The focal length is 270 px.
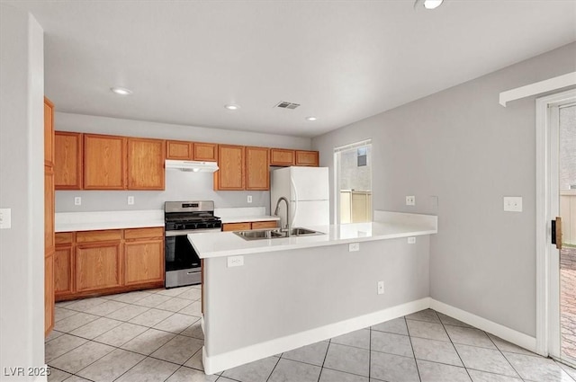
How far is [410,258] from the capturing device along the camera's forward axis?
2953mm

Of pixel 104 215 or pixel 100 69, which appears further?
pixel 104 215

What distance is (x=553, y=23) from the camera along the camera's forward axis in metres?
1.79

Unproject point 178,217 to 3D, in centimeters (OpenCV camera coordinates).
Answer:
(-172, 41, 431)

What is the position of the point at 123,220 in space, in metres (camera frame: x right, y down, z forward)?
(-2.41, 0.44, 4.02)

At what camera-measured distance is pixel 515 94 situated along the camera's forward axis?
2.20 m

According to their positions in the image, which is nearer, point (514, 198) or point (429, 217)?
point (514, 198)

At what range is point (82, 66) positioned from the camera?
7.73 feet

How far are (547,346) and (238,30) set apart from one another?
3305 millimetres

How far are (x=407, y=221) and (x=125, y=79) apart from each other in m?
3.42

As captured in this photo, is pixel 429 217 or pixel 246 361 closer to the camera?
pixel 246 361

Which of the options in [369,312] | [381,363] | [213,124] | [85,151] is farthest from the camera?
[213,124]

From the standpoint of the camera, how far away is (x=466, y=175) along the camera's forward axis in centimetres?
271

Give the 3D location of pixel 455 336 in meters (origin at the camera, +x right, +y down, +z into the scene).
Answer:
(1.50, 1.30, 2.44)

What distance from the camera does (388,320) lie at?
9.06 feet

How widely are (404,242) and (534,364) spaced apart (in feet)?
4.23

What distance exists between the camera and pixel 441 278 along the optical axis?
2.97 m

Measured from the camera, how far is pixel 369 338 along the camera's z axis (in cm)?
243

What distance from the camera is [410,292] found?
9.67 feet

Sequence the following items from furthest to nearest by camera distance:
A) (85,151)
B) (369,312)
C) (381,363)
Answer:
(85,151), (369,312), (381,363)

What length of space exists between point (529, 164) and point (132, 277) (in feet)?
14.6

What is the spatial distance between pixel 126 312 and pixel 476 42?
13.5 feet

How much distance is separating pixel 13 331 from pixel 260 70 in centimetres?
248
